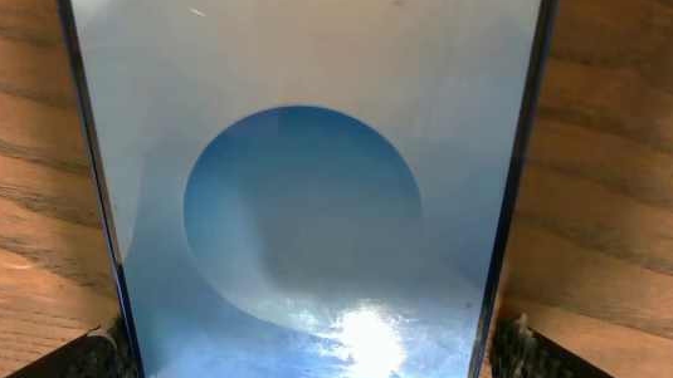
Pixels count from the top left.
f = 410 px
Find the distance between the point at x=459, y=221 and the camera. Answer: The camera is 8.2 centimetres from the point at x=459, y=221.
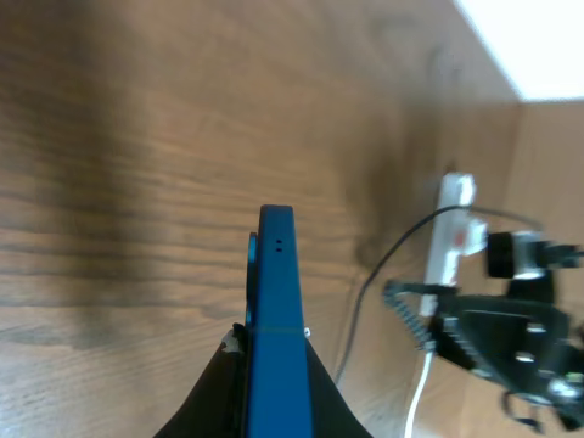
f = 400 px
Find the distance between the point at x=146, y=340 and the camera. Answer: The camera is 22.2 centimetres from the point at x=146, y=340.
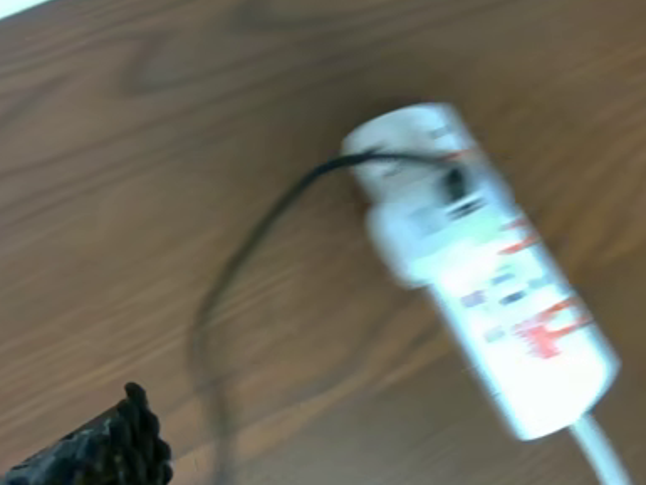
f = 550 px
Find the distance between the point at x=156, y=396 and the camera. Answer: The camera is 33.1 centimetres from the point at x=156, y=396.
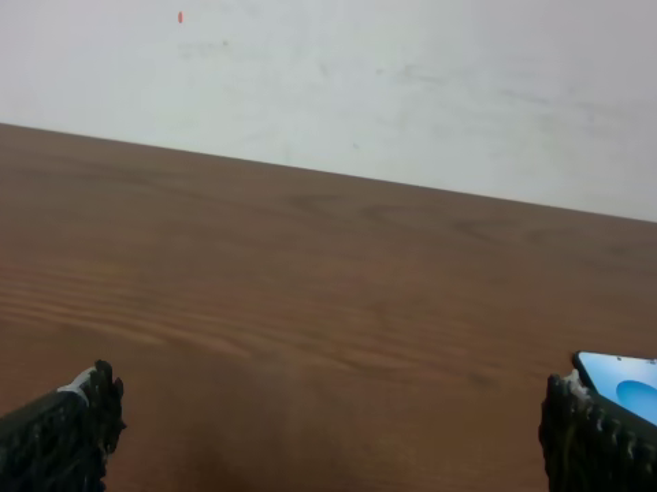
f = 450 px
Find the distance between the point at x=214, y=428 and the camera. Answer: The camera is 26.7 centimetres from the point at x=214, y=428.
